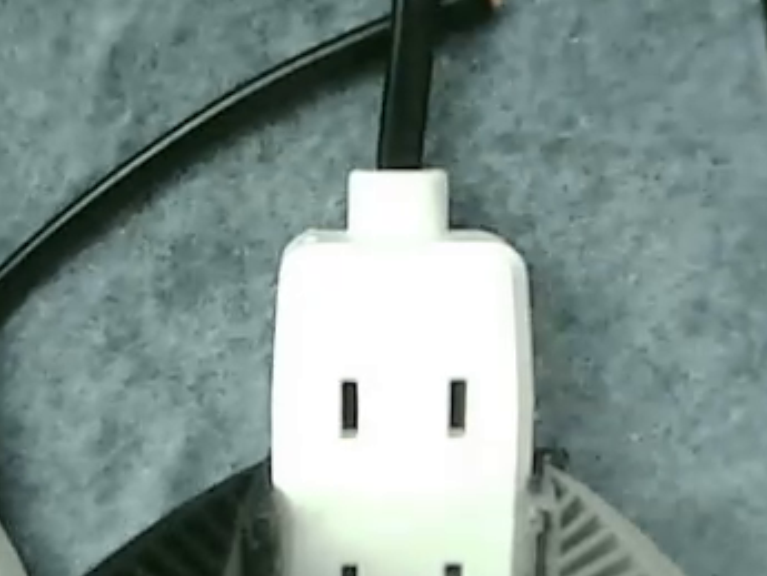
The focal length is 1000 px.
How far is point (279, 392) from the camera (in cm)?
11.1
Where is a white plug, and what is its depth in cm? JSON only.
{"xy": [405, 408], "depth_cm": 11.0}
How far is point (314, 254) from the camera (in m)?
0.108
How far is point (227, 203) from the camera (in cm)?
12.7
